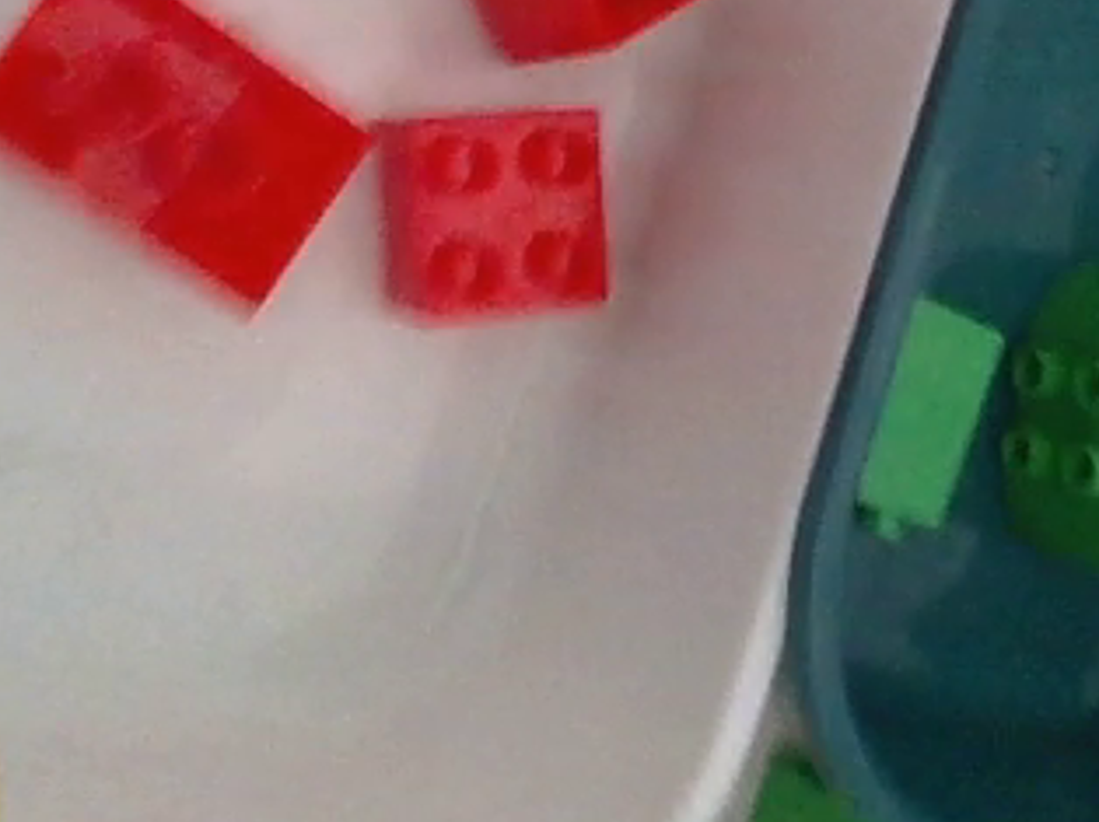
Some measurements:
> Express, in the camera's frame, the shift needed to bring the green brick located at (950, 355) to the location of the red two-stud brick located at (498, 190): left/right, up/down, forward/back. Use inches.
left: 3.2; up: 1.1; back: 1.5
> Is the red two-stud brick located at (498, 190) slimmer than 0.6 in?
No.
